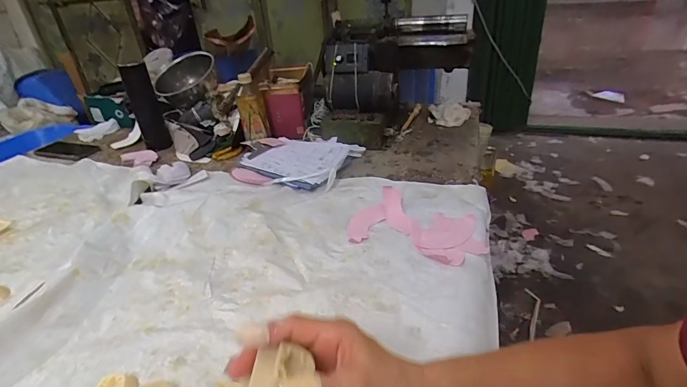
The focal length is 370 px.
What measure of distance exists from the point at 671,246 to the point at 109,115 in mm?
2154

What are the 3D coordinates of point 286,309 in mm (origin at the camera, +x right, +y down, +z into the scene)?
(-74, 151, 483)

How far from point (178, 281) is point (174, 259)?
6.2 centimetres

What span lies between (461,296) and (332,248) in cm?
20.3

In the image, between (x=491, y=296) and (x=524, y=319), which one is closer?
(x=491, y=296)

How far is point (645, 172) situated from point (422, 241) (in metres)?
2.114

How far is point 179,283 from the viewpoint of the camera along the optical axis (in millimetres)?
538

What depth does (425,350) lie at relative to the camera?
17.02 inches

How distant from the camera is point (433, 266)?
0.535 metres

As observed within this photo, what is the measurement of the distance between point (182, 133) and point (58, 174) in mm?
290

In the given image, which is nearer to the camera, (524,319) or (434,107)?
(434,107)

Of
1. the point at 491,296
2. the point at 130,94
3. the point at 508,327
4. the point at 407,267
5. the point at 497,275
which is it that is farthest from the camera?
the point at 497,275

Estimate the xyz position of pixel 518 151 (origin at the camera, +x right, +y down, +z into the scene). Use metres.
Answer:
(1.060, -0.257, 2.262)

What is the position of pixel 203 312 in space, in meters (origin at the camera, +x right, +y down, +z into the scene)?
(-0.186, 0.158, 0.495)

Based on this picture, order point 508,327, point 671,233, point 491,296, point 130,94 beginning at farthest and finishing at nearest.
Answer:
1. point 671,233
2. point 508,327
3. point 130,94
4. point 491,296

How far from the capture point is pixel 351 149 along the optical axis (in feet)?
2.783

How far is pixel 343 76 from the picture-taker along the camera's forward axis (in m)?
0.837

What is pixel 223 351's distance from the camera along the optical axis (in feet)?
1.456

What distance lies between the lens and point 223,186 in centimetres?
78.8

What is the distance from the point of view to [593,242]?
5.191 ft

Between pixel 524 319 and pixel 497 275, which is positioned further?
pixel 497 275

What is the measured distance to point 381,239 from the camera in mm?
598

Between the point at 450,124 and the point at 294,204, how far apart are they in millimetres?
485
